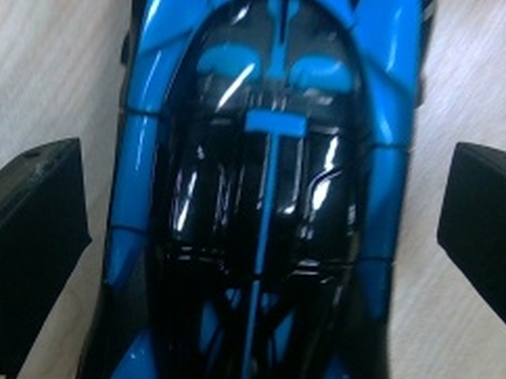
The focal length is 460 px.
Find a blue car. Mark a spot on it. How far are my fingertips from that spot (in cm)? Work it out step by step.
Where the fingertips would meet: pixel (260, 181), depth ≈ 11.4 cm
Blue car: pixel (274, 45), depth ≈ 9.7 cm
Forward = object depth - fingertip depth = 9.7 - 11.4 = -1.7 cm
Right of the fingertips ≈ 0.2 cm
Down from the fingertips ≈ -3.0 cm
Total distance = √(forward² + right² + down²) = √((-1.7)² + 0.2² + (-3.0)²) = 3.5 cm
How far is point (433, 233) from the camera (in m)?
0.123
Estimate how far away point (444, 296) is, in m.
0.122
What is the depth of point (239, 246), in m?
0.079
